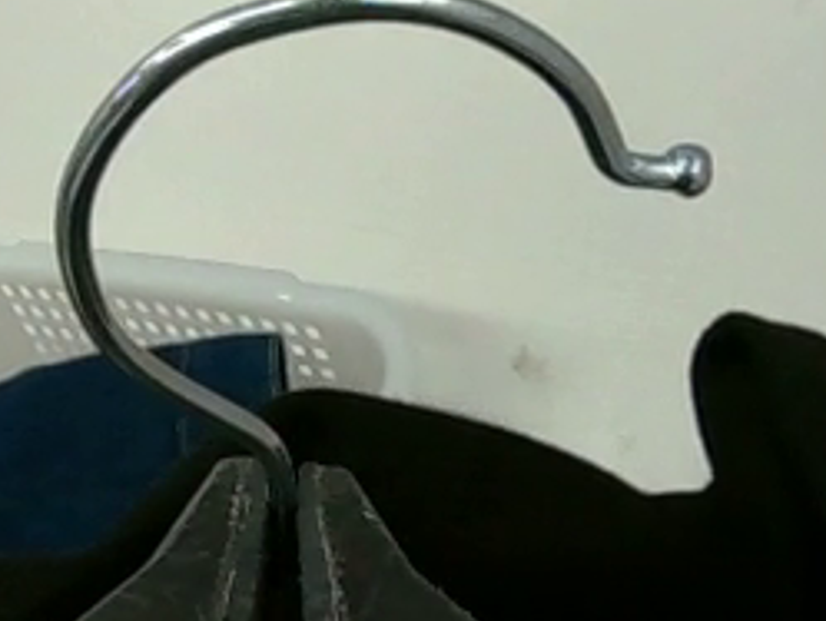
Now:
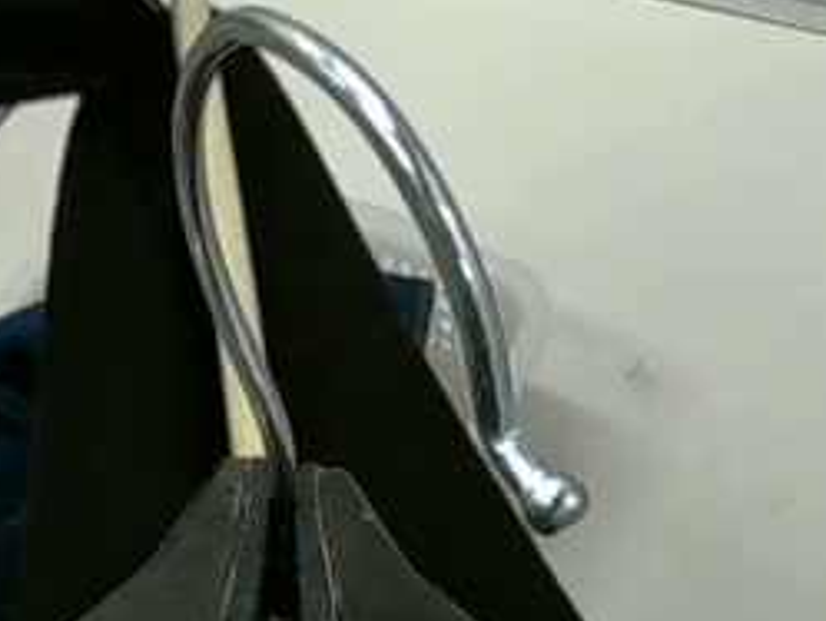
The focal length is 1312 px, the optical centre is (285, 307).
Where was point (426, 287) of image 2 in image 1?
[271, 339]
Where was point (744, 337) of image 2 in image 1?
[630, 293]
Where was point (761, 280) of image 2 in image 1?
[633, 224]
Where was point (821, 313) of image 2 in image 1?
[704, 248]
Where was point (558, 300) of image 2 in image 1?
[424, 295]
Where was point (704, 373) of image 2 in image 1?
[598, 344]
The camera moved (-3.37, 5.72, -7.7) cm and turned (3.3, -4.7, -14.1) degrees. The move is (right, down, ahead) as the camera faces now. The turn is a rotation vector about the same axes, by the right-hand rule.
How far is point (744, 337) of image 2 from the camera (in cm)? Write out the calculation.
Match in image 1: (630, 293)
Lens distortion: small
With the camera's turn undone = (630, 293) rotated by (-3.3, 4.7, 14.1) degrees = (731, 469)
Shift in y = 469 - 337 = 132 px
Pixels from centre = 469 - 307 = 162 px
Depth = (focal length * move down - pixels from centre * move ahead) / shift = (1312 * 5.72 - 162 * (-7.7)) / 132 = (7504.64 - (-1247.4)) / 132 = 8752.04 / 132 = 66.3 cm
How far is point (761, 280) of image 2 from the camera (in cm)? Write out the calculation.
Match in image 1: (633, 224)
Lens distortion: small
With the camera's turn undone = (633, 224) rotated by (-3.3, 4.7, 14.1) degrees = (751, 401)
Shift in y = 401 - 280 = 121 px
Pixels from centre = 401 - 307 = 94 px
Depth = (focal length * move down - pixels from centre * move ahead) / shift = (1312 * 5.72 - 94 * (-7.7)) / 121 = (7504.64 - (-723.8)) / 121 = 8228.44 / 121 = 68.0 cm
